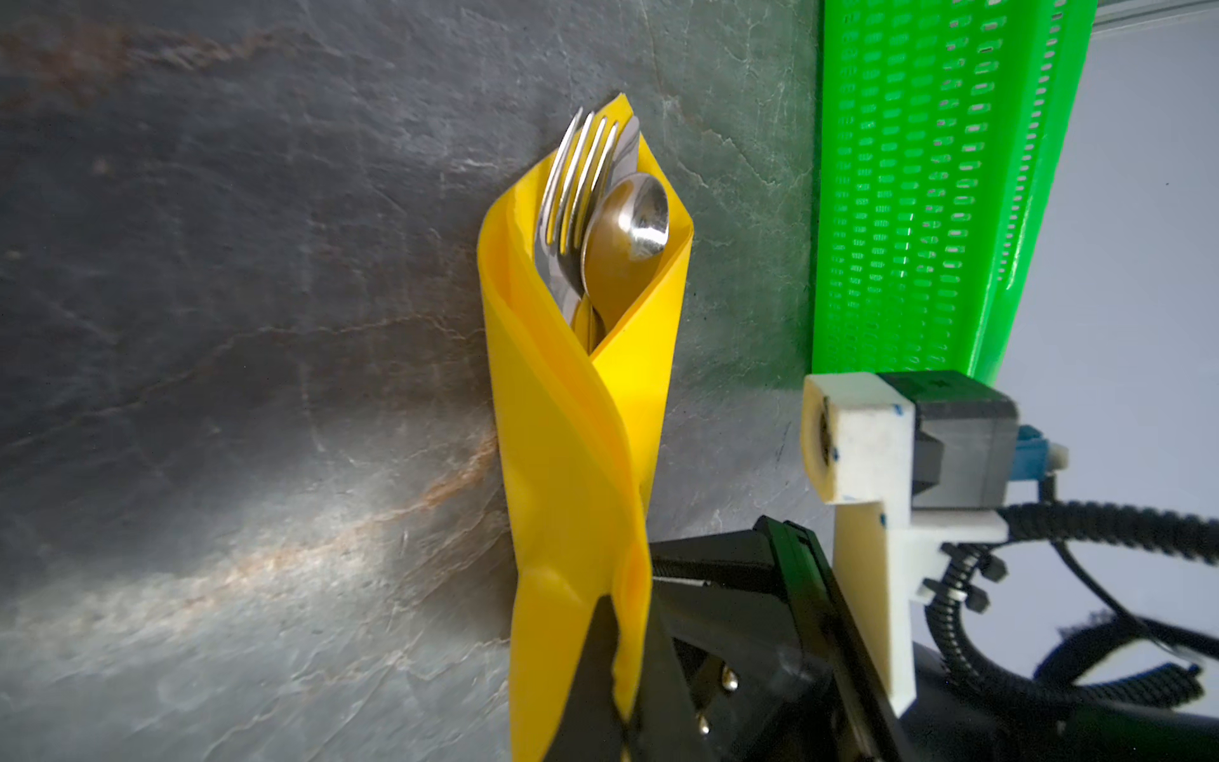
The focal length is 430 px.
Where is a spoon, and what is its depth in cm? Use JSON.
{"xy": [628, 228], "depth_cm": 14.3}
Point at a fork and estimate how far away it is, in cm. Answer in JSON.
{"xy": [569, 202], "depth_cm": 14.3}
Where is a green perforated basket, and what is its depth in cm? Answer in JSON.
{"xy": [950, 83], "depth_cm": 19.4}
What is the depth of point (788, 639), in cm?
13.0
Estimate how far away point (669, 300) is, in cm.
15.7
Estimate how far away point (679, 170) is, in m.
0.181
